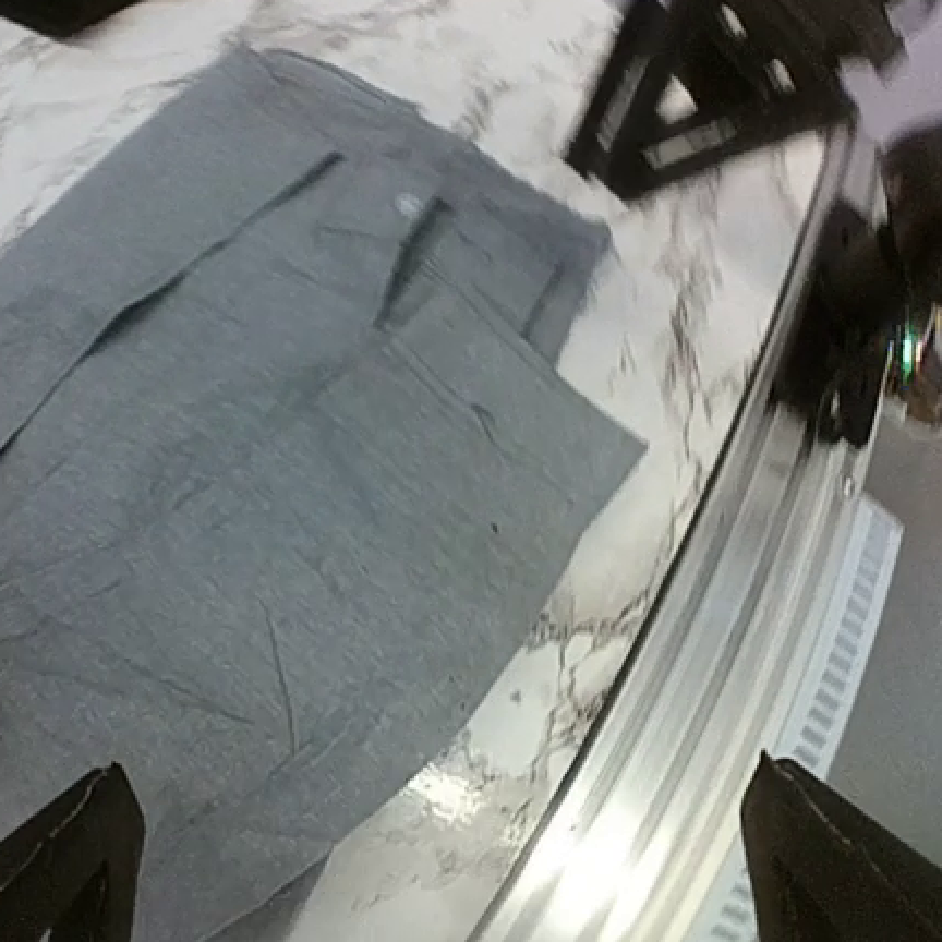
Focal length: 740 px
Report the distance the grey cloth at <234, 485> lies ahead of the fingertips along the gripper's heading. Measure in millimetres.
193 millimetres
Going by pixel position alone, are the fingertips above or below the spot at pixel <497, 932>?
above
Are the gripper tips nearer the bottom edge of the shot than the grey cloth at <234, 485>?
yes
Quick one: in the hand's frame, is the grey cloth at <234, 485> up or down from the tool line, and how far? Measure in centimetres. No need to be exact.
down 5 centimetres
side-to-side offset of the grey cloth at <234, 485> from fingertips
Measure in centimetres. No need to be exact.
left 8 centimetres
